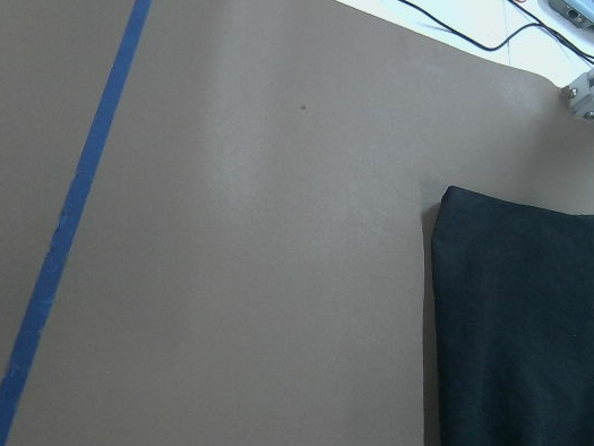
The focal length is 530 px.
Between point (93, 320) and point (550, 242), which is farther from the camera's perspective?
point (550, 242)

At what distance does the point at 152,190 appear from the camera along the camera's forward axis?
0.307 meters

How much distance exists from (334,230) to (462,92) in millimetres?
188

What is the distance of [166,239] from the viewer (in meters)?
0.298

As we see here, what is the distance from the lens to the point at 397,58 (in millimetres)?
426

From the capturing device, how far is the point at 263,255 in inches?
12.36

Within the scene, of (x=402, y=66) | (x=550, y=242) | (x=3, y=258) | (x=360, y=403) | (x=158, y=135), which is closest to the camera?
(x=3, y=258)

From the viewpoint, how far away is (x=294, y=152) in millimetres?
353

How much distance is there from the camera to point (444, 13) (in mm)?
647

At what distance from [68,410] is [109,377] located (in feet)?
0.074

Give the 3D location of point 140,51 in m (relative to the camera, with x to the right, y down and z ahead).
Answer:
(-0.100, -0.110, 0.345)

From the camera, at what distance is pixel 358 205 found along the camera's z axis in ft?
1.158

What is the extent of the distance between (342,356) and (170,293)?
0.104m

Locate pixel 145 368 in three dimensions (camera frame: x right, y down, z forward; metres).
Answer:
(-0.076, 0.073, 0.266)

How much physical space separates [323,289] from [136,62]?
0.608ft

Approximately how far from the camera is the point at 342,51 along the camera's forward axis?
408 mm

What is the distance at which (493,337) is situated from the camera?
1.126ft

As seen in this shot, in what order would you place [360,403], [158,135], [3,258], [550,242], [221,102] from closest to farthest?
[3,258] < [360,403] < [158,135] < [221,102] < [550,242]

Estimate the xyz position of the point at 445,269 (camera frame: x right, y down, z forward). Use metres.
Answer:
(0.100, 0.032, 0.351)

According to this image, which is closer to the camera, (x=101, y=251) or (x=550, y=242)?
(x=101, y=251)

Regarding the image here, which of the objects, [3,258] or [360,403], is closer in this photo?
[3,258]

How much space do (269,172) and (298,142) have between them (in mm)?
34

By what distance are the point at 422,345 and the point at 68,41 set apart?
28.8cm
